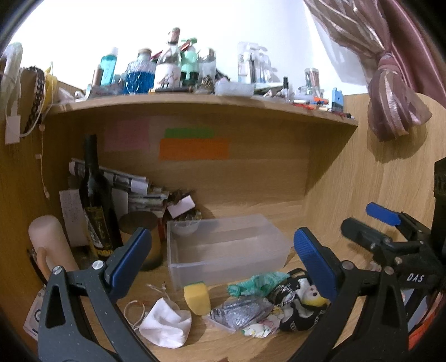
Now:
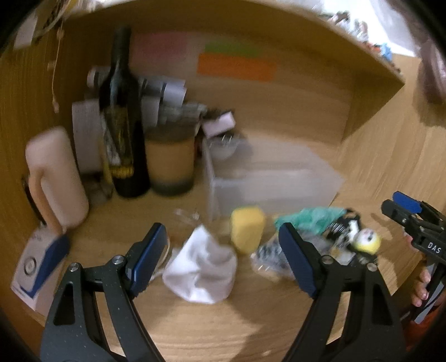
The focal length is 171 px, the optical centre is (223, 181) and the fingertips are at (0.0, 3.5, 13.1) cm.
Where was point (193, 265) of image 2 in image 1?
[159, 323]
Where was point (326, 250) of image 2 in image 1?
[266, 311]
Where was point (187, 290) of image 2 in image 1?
[157, 339]
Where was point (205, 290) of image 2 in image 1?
[168, 339]
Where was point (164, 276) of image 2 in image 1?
[140, 329]
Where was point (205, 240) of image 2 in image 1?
[165, 306]
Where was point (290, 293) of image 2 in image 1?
[237, 343]
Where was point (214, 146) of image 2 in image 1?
[178, 226]
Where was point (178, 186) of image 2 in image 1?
[149, 264]
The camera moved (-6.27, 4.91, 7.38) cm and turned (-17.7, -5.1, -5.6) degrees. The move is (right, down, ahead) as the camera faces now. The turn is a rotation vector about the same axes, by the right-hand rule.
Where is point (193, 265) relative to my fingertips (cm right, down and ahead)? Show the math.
Same point in image 1: (159, 323)
Lens distortion: too large to triangulate
Depth by eye ≈ 14.6 cm
Right of the camera ≈ -2.8 cm
Down from the camera ≈ 7.9 cm
From the fingertips = (right, down, depth) - fingertips = (-2.8, 7.9, 14.6) - (0.0, 3.5, 13.1) = (-2.8, 4.4, 1.5) cm
Between the fingers? no
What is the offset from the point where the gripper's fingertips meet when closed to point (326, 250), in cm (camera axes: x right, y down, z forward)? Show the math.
Same point in image 1: (266, 311)
Lens distortion: too large to triangulate
Depth by eye ≈ 18.1 cm
Right of the camera ≈ 13.6 cm
Down from the camera ≈ 9.1 cm
From the fingertips = (right, down, depth) - fingertips = (13.6, 9.1, 18.1) - (0.0, 3.5, 13.1) = (13.6, 5.6, 5.0) cm
Between the fingers? no
